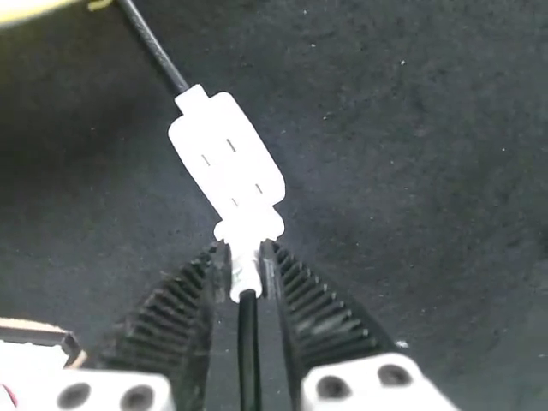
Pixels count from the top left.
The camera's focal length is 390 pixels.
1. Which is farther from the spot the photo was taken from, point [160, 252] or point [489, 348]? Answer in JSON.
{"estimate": "point [489, 348]"}
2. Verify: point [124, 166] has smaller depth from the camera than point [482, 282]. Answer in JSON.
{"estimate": true}
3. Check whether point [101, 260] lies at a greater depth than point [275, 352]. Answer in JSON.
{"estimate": false}
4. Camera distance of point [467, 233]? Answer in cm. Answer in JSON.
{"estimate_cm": 19.5}
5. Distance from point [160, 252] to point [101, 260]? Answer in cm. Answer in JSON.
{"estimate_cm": 3.0}
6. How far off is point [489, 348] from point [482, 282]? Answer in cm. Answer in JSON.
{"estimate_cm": 4.9}
